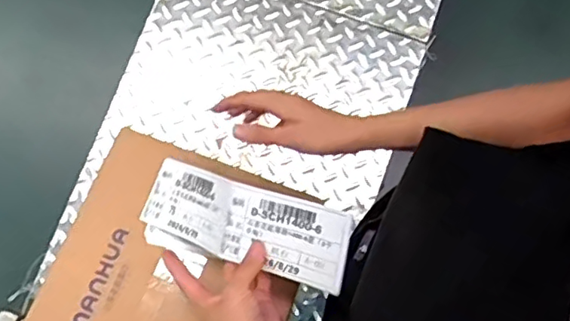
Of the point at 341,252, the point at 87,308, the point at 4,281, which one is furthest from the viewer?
the point at 4,281

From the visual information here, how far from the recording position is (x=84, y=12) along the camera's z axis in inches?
66.55

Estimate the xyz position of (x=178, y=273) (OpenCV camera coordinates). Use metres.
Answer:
(-0.103, 0.110, 0.557)

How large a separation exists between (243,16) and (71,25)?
91.2 cm

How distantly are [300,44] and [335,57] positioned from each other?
6.5cm

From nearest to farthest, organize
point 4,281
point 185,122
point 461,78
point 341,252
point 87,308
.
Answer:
point 341,252 → point 87,308 → point 185,122 → point 461,78 → point 4,281

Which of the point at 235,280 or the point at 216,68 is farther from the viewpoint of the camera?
the point at 216,68

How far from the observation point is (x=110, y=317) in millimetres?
616

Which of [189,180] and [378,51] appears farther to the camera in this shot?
[378,51]

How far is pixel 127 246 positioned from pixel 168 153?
0.373 feet

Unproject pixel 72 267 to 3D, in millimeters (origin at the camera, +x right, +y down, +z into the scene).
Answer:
(-231, 117, 626)

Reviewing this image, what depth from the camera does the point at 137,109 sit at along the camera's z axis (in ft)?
3.240

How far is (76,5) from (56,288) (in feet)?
4.193

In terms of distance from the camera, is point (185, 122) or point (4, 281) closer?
point (185, 122)

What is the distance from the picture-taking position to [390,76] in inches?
39.86

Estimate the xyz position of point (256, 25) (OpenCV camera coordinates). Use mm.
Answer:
(-49, -236, 1000)

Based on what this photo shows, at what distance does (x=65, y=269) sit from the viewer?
623 mm

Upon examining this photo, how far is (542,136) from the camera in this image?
49.0 centimetres

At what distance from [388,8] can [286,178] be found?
35.9cm

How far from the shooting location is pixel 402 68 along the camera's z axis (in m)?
1.017

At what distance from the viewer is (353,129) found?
540 millimetres

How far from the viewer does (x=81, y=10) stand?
1.688 metres

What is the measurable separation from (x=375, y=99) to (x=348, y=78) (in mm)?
59
